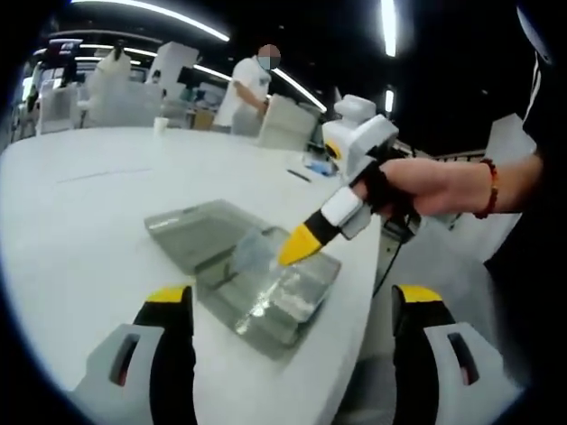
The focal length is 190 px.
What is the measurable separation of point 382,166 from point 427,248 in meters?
0.251

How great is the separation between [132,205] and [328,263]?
1.122 feet

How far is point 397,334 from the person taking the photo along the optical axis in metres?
0.067

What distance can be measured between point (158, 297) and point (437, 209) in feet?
0.810

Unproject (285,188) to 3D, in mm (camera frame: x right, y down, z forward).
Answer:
(7, -80, 625)

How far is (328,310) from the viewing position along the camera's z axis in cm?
23.3

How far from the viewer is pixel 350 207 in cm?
15.1

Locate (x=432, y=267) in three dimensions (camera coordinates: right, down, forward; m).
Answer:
(0.259, 0.100, 0.250)

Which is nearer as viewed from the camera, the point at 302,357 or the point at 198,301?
the point at 302,357

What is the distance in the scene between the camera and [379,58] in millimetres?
2309

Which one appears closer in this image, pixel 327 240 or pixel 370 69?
pixel 327 240

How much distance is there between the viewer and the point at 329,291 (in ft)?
0.882

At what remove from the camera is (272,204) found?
47.7 centimetres

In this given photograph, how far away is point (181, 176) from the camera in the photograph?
0.430m

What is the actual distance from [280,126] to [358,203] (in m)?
1.235

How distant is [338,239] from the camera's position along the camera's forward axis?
434 millimetres

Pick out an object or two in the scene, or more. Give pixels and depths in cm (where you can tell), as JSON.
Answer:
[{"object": "person", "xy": [247, 86], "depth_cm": 129.1}, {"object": "clear divider", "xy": [253, 254]}, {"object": "box", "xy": [266, 302]}, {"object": "cup", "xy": [161, 124], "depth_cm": 67.8}]

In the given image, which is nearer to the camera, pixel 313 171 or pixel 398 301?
pixel 398 301
